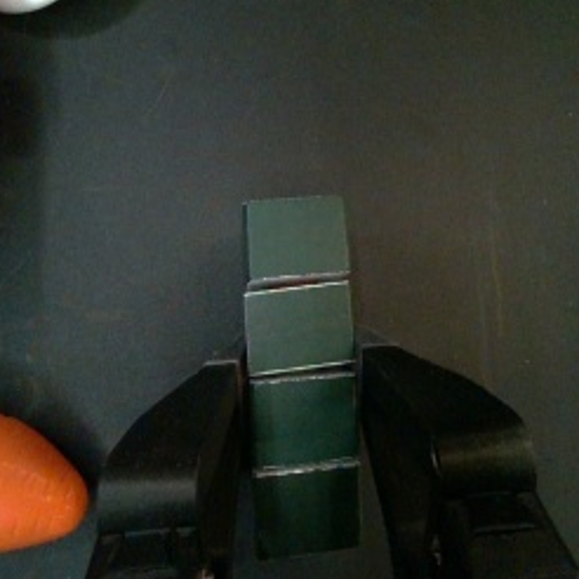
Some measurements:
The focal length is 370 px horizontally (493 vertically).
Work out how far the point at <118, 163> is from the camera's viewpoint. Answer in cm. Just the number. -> 14.9
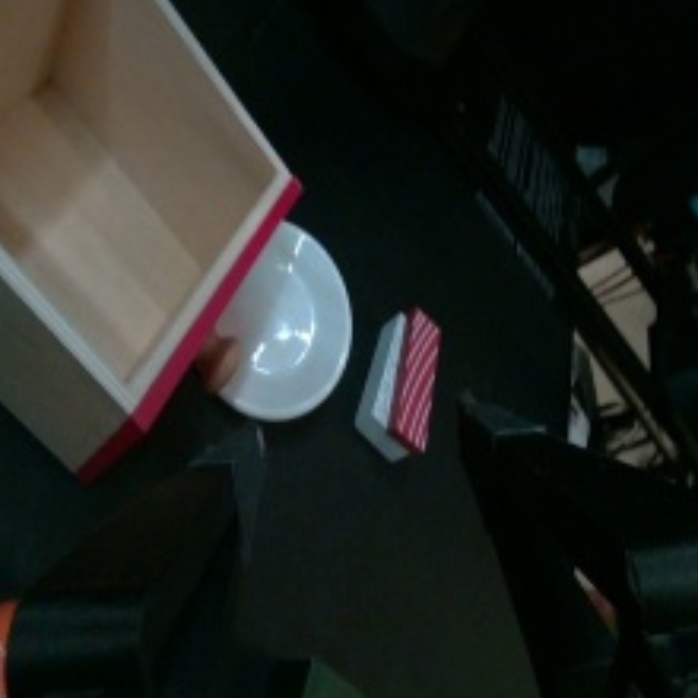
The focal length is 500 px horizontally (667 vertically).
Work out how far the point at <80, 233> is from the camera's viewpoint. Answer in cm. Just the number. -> 28.0
